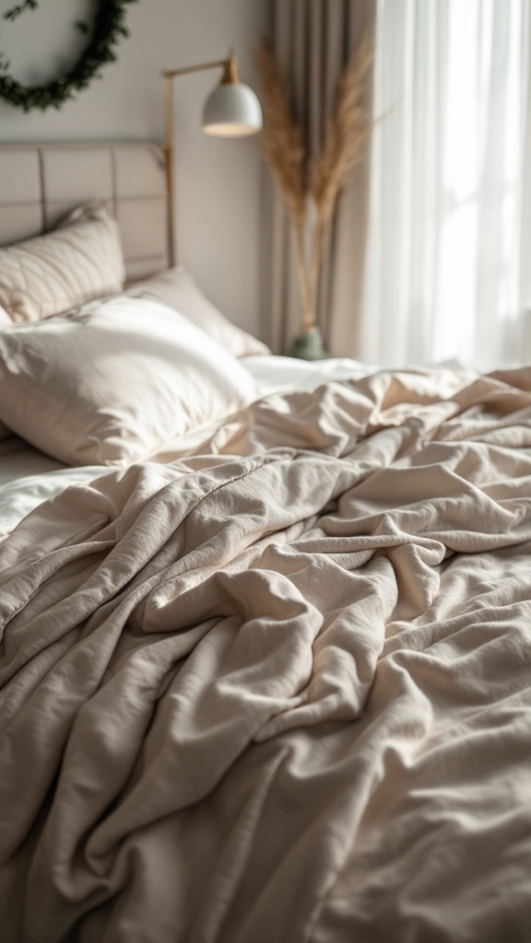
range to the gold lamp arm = 3.91 meters
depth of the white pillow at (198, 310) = 3.63 meters
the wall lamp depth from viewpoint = 3.63 meters
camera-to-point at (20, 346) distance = 2.95 meters
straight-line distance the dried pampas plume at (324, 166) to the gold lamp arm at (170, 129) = 0.51 meters
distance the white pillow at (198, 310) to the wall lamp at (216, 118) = 0.51 meters
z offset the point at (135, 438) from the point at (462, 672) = 0.70 meters
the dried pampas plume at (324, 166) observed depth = 4.15 meters
